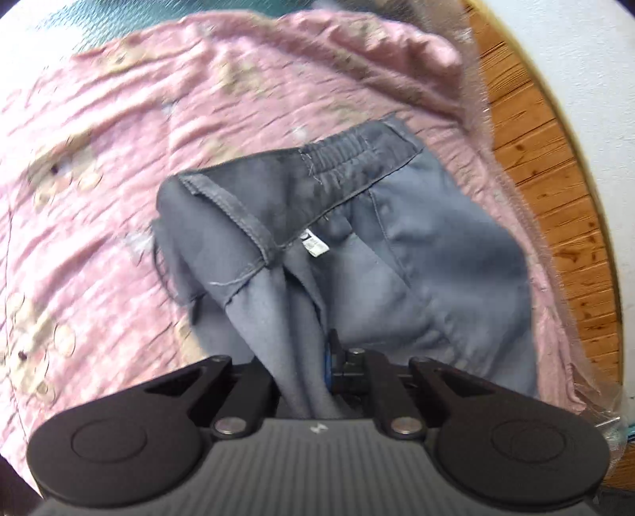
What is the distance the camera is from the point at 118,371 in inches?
5.36

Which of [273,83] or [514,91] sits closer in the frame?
[273,83]

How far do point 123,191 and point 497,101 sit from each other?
2.087ft

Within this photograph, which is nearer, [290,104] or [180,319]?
[180,319]

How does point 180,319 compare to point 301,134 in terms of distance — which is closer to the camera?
point 180,319

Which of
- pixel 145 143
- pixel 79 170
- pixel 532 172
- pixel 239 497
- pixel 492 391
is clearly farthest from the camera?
pixel 532 172

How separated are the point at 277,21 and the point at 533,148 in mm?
534

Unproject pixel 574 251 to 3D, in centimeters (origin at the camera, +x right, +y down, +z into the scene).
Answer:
(61.1, -4.9, 51.8)

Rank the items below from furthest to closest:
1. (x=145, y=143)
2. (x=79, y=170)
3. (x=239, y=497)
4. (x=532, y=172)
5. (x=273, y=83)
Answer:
(x=532, y=172)
(x=273, y=83)
(x=145, y=143)
(x=79, y=170)
(x=239, y=497)

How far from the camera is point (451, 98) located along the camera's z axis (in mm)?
453

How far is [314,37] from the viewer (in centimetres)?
28.8

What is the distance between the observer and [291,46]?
0.927ft

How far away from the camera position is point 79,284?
13.4 cm

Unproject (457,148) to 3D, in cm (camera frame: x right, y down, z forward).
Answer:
(25.4, -23.0, 47.6)

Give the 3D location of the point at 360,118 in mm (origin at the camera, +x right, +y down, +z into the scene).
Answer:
(50, -189, 328)

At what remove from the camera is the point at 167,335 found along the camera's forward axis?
0.16m

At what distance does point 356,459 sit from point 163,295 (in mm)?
157

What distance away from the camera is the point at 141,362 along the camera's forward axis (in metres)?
0.15

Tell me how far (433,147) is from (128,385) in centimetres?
48.4

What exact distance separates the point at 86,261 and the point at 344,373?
0.16m

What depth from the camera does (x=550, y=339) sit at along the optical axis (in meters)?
0.58

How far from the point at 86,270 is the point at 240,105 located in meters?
0.19

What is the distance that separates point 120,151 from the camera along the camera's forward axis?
16.4 centimetres
